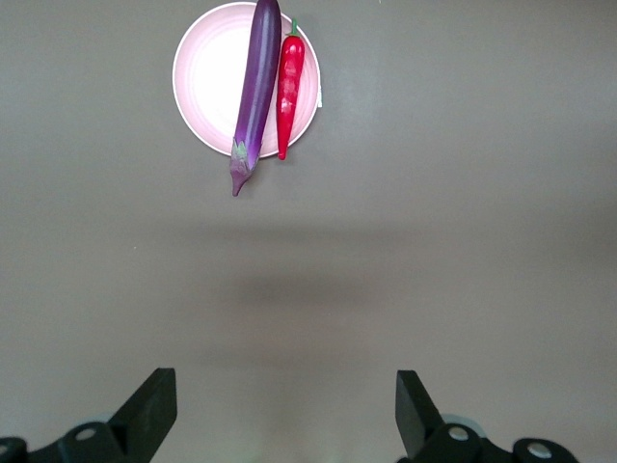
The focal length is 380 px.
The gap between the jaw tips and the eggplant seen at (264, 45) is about 16.2 inches.
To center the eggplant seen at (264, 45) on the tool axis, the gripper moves 1.8 inches left and 10.5 inches up.
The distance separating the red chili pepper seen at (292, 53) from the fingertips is 17.1 inches.
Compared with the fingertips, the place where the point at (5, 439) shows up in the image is lower.
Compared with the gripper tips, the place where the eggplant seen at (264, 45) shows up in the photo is higher.
